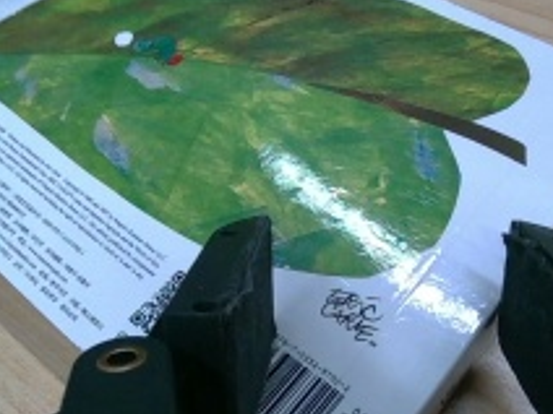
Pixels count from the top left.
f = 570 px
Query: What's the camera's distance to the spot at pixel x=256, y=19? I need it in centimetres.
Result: approximately 16.7 centimetres
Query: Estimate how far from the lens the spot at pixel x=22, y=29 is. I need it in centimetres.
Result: approximately 18.3 centimetres
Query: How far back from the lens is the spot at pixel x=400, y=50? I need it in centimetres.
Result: approximately 14.3 centimetres
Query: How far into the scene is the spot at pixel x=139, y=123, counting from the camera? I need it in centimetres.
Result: approximately 14.3 centimetres
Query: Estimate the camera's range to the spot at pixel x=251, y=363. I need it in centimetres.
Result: approximately 7.8 centimetres
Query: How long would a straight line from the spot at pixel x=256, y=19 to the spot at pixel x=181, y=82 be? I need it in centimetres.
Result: approximately 3.2 centimetres
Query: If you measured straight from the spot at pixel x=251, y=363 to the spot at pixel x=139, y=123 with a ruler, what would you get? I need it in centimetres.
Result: approximately 8.3 centimetres
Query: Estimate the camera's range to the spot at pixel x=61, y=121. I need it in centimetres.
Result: approximately 15.2 centimetres
